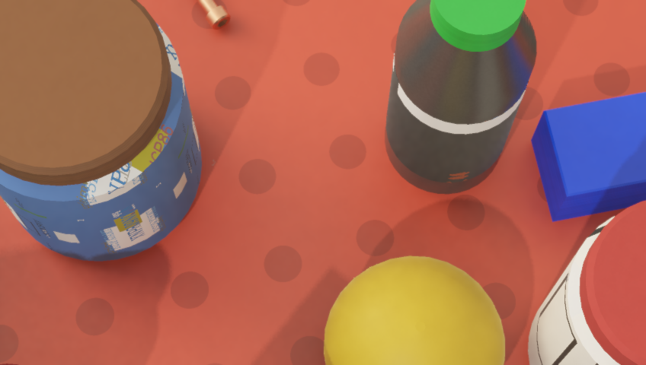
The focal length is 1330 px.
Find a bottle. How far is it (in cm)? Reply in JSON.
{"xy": [456, 90], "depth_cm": 45.0}
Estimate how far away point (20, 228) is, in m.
0.539
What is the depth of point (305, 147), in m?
0.550
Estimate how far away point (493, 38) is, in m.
0.425
